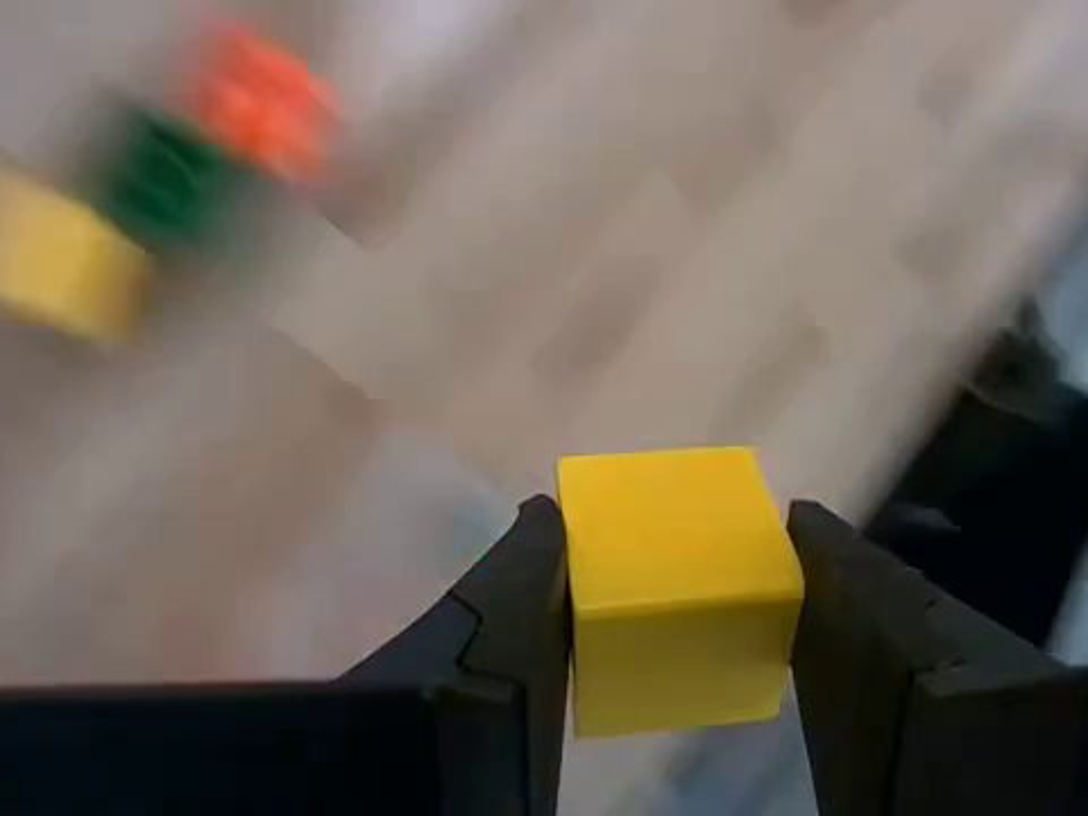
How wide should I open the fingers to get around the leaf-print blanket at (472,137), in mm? no leaf-print blanket in view
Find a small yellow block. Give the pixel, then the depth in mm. (674,581), 87 mm
